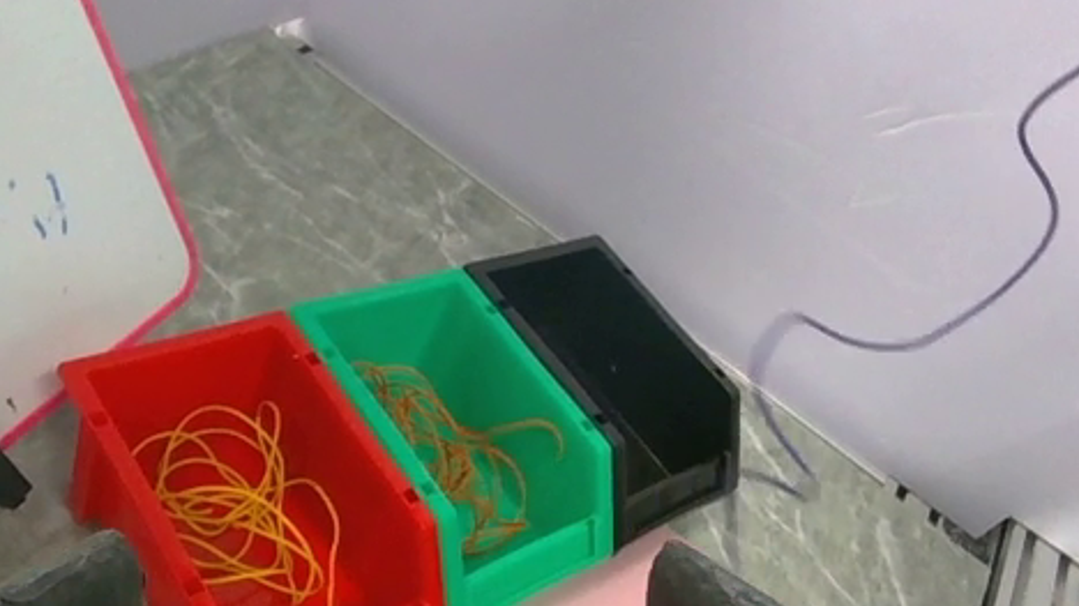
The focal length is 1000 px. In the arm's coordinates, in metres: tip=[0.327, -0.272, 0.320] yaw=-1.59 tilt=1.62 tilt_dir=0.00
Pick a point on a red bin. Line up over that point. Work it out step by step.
Red bin: at (360, 478)
Where the gripper would land: below the picture
Error right in the picture ≈ 0.051 m
Error up in the picture ≈ 0.223 m
Picture right, in the arm's axes = (cos(yaw), sin(yaw)) = (cos(-1.59), sin(-1.59)) = (-0.019, -1.000)
Picture up, in the arm's axes = (-sin(yaw), cos(yaw)) = (1.000, -0.019)
Move = error right * picture right + error up * picture up = 0.051 * (-0.019, -1.000) + 0.223 * (1.000, -0.019) = (0.222, -0.055) m
New position = tip + move = (0.327, -0.272) + (0.222, -0.055) = (0.549, -0.327) m
Distance to move = sqrt(0.222^2 + (-0.055)^2) = 0.229 m
Lined up already (within 0.02 m)? 0.229 >= 0.02, so no
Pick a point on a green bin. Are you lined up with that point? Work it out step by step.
Green bin: at (542, 399)
Where the gripper would land: below the picture
Error right in the picture ≈ 0.146 m
Error up in the picture ≈ 0.298 m
Picture right, in the arm's axes = (cos(yaw), sin(yaw)) = (cos(-1.59), sin(-1.59)) = (-0.019, -1.000)
Picture up, in the arm's axes = (-sin(yaw), cos(yaw)) = (1.000, -0.019)
Move = error right * picture right + error up * picture up = 0.146 * (-0.019, -1.000) + 0.298 * (1.000, -0.019) = (0.295, -0.152) m
New position = tip + move = (0.327, -0.272) + (0.295, -0.152) = (0.622, -0.424) m
Distance to move = sqrt(0.295^2 + (-0.152)^2) = 0.332 m
Lined up (within 0.02 m)? 0.332 >= 0.02, so no
